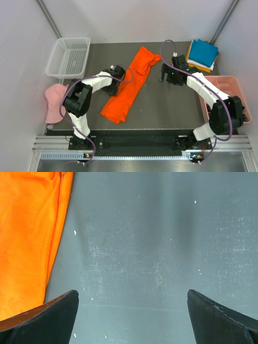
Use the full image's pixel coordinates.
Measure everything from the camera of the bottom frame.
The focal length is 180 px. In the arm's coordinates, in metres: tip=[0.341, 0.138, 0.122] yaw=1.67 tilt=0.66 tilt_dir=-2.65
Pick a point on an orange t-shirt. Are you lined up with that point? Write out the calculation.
Orange t-shirt: pixel (24, 234)
Spot straight below the gripper: (155, 263)
Offset right in the image ≈ -0.194 m
Offset up in the image ≈ 0.034 m
Image right, in the arm's axes = (cos(yaw), sin(yaw)) = (cos(1.67), sin(1.67)) = (-0.099, 0.995)
Image up, in the arm's axes = (-sin(yaw), cos(yaw)) = (-0.995, -0.099)
Move = offset right · image right + offset up · image up = -0.194 · (-0.099, 0.995) + 0.034 · (-0.995, -0.099) = (-0.015, -0.196) m
Goal = tip + move = (0.341, 0.138) + (-0.015, -0.196) = (0.326, -0.058) m
Distance to move = √((-0.015)² + (-0.196)²) = 0.197 m
Lined up (within 0.02 m)? 0.197 ≥ 0.02, so no
